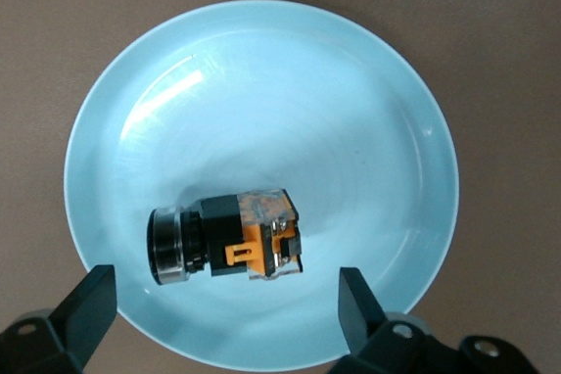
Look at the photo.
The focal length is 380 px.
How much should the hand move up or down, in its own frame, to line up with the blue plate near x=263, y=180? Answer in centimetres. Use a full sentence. For the arm to point straight at the blue plate near x=263, y=180, its up/down shift in the gripper frame is 4.1 centimetres up.
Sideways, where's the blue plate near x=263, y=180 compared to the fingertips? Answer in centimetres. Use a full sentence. The TCP must translate sideways to align with the blue plate near x=263, y=180, by 1.7 centimetres right.
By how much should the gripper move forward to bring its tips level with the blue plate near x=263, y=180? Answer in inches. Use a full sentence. Moving straight along its axis, the tool tip reaches the level of the blue plate near x=263, y=180 after 1.2 inches.
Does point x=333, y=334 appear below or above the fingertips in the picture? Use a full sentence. Point x=333, y=334 appears below the fingertips in the picture.
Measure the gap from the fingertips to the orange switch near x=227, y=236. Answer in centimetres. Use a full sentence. Distance from the claw tips to the orange switch near x=227, y=236 is estimated at 2.3 centimetres.
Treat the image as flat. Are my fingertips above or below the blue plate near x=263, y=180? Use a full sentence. The fingertips appear below the blue plate near x=263, y=180 in the image.
